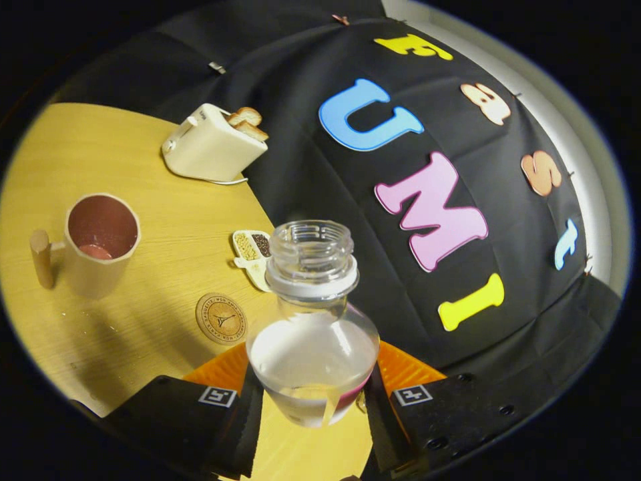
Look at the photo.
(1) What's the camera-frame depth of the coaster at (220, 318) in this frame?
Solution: ~10.6 inches
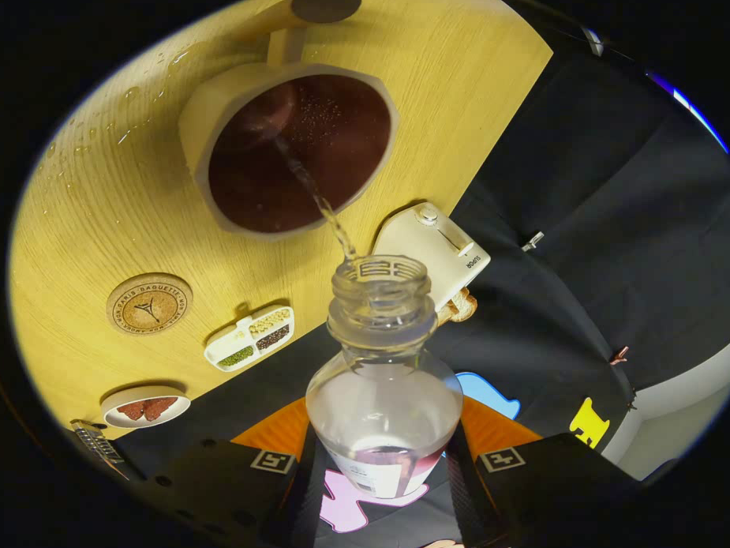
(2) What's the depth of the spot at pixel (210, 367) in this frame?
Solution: ~14.3 inches
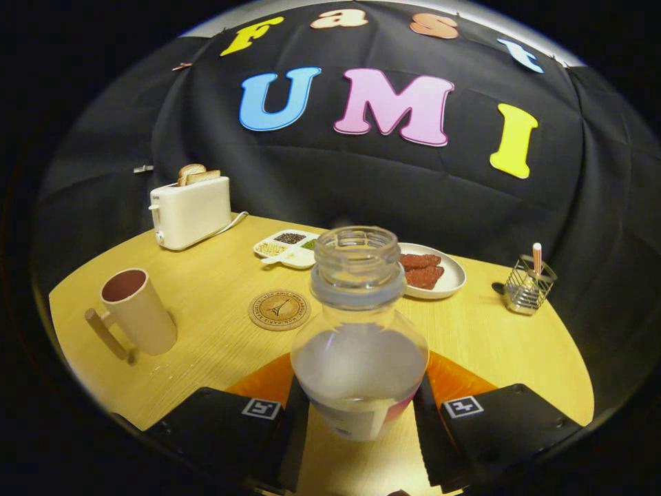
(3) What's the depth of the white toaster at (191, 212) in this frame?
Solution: ~18.4 inches
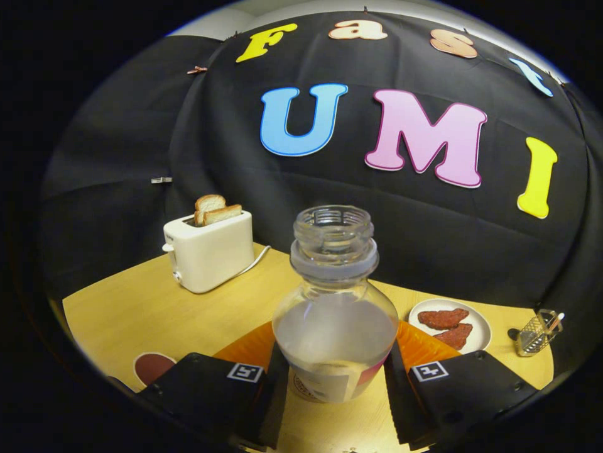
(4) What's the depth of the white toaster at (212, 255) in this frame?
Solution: ~16.6 inches
